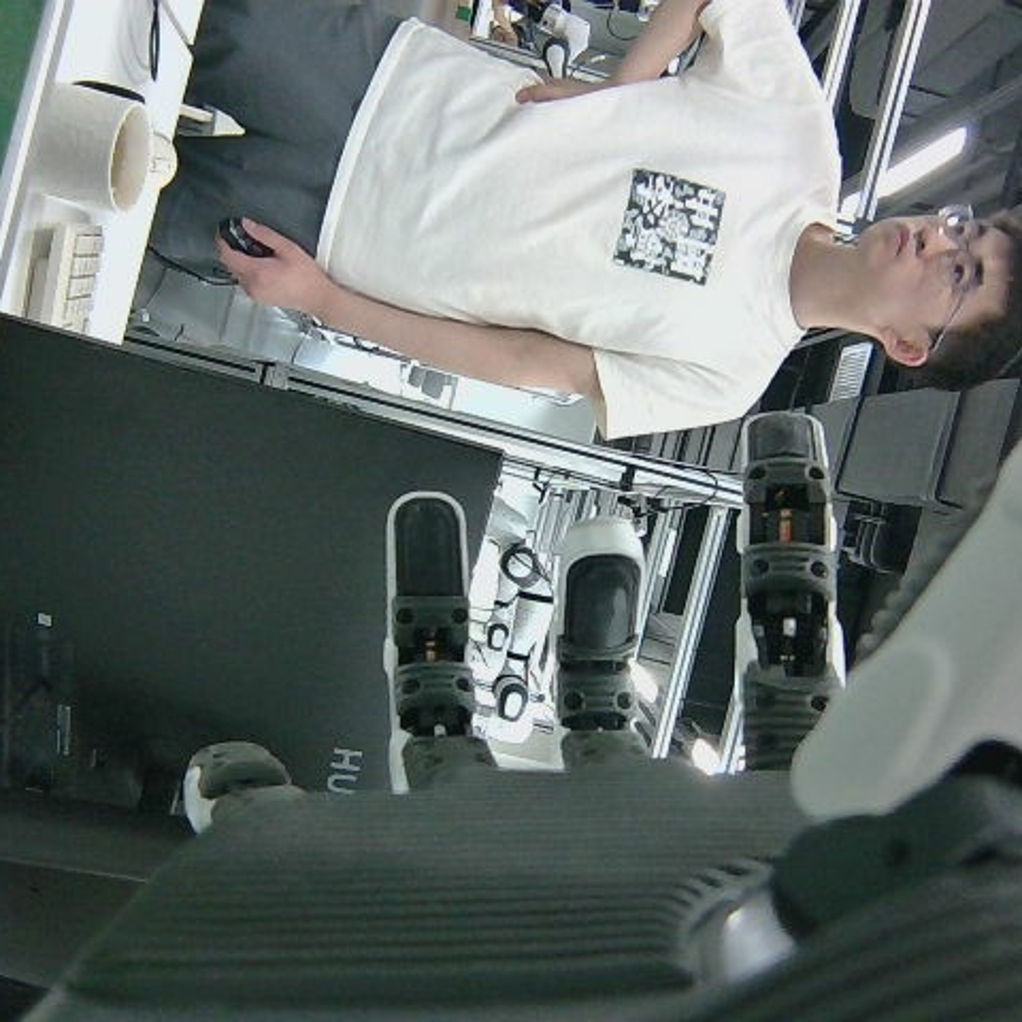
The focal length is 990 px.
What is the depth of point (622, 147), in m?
1.229
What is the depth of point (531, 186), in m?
1.229
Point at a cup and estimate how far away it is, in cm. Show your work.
Pixel: (90, 158)
Edge pixels: (81, 201), (107, 92)
Span in pixels = sqrt((107 - 81)^2 + (201 - 92)^2) = 112 px
Physical span: about 8.3 cm
Distance from the camera = focal length * physical span / span in pixels = 990 * 8.3 / 112 = 73.4 cm
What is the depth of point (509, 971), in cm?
7.2
